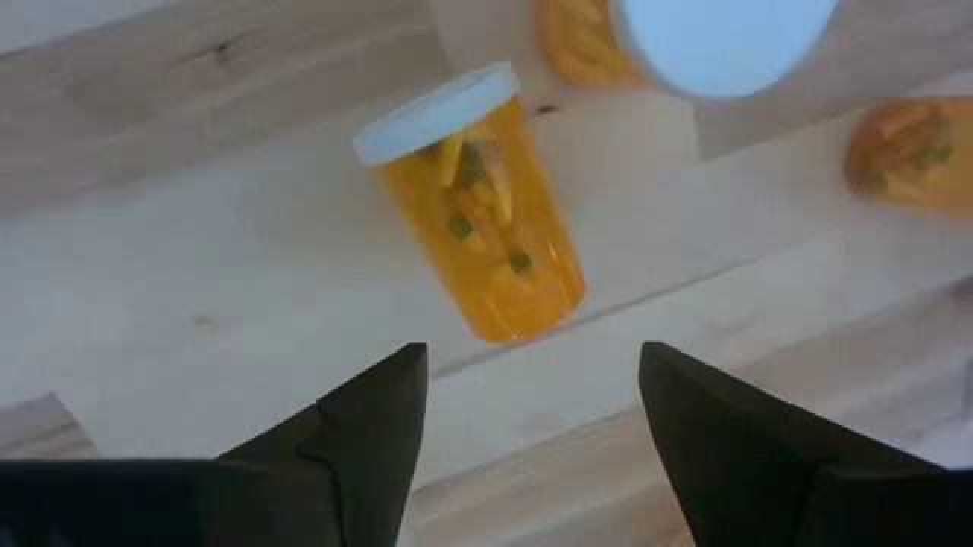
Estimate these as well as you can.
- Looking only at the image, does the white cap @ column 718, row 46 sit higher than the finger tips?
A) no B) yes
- B) yes
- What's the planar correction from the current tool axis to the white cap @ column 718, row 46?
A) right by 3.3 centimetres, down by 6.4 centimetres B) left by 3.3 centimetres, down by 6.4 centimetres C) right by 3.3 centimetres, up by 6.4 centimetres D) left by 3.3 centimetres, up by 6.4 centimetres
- C) right by 3.3 centimetres, up by 6.4 centimetres
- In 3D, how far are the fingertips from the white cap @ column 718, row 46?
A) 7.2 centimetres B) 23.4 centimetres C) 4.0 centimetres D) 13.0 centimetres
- A) 7.2 centimetres
